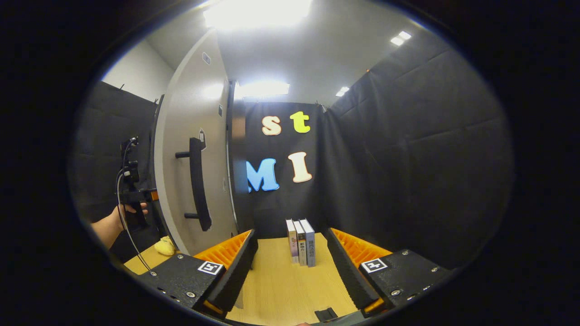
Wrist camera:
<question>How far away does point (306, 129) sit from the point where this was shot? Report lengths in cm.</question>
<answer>Approximately 131.9 cm.</answer>
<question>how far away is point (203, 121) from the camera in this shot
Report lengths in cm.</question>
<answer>Roughly 25.3 cm.</answer>
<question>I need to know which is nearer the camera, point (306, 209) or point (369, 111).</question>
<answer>Point (369, 111) is the nearer one.</answer>
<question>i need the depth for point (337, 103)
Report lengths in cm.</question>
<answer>It's roughly 112.1 cm from the lens.</answer>
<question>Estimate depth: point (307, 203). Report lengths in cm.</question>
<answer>Somewhere near 111.0 cm.</answer>
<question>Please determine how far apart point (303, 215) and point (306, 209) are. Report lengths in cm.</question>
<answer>approx 6.4 cm</answer>
